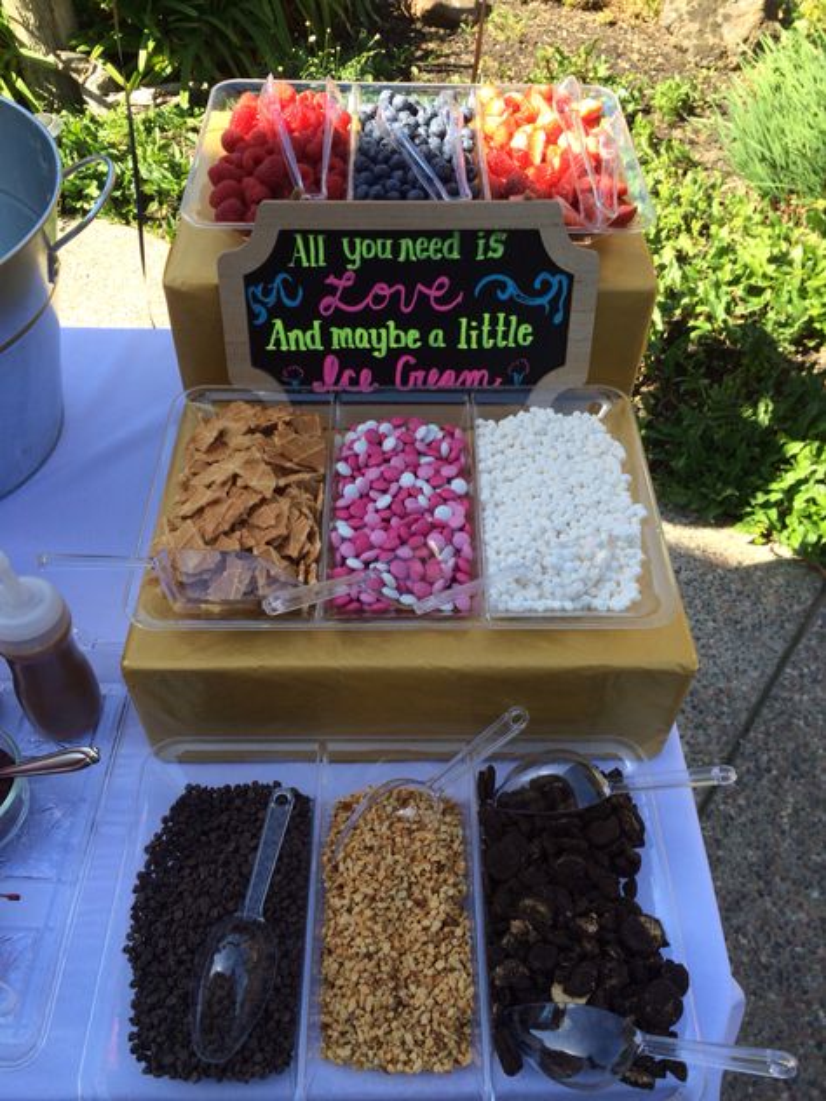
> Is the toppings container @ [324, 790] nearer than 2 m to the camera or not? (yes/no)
yes
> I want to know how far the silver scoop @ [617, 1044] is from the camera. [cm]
87
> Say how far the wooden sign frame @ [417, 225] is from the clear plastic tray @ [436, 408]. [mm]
143
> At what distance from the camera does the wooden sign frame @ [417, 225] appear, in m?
1.06
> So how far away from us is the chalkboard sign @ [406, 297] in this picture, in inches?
43
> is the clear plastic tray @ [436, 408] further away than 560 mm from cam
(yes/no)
yes
